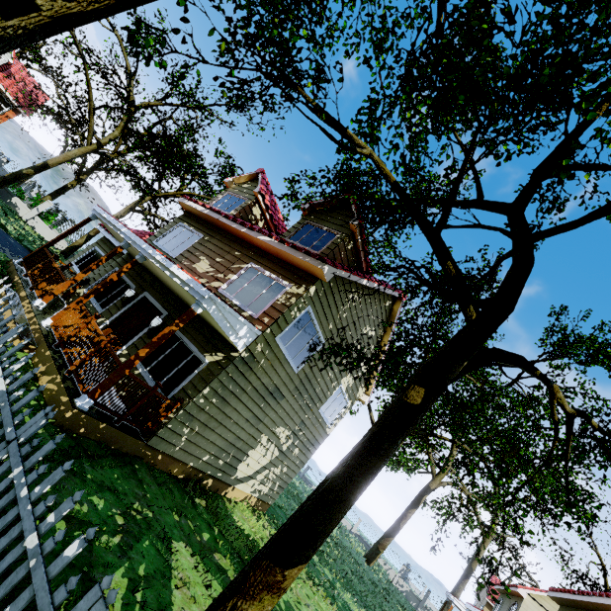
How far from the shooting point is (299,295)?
28.3 feet

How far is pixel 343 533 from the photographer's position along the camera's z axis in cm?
2914

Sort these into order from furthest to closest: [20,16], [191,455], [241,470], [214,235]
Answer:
[214,235] > [241,470] > [191,455] > [20,16]

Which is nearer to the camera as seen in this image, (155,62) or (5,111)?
(155,62)

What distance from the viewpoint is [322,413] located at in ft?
41.4

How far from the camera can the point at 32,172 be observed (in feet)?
69.5

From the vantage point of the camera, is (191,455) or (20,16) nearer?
(20,16)

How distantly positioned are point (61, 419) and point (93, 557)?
2541 mm

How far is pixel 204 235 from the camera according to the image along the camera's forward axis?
1194 centimetres

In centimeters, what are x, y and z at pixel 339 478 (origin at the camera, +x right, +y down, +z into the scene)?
(38, 190, 349)

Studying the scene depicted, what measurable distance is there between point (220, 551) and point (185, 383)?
3665 millimetres

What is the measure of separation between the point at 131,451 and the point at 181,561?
100 inches

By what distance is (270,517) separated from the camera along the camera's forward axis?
12.9 meters

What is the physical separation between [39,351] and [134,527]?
433 centimetres

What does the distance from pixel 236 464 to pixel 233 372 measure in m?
3.72

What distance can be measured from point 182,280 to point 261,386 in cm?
376

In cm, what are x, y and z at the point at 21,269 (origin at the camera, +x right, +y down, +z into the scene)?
(-904, -116, 1020)

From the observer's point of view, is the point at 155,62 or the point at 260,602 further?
the point at 155,62

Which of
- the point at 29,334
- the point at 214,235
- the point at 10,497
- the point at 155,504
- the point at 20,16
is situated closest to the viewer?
the point at 10,497

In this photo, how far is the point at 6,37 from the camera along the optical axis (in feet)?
12.7

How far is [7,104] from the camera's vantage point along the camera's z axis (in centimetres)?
2918

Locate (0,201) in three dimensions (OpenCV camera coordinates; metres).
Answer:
(-19.02, -6.52, 19.98)

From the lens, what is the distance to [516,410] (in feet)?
79.7
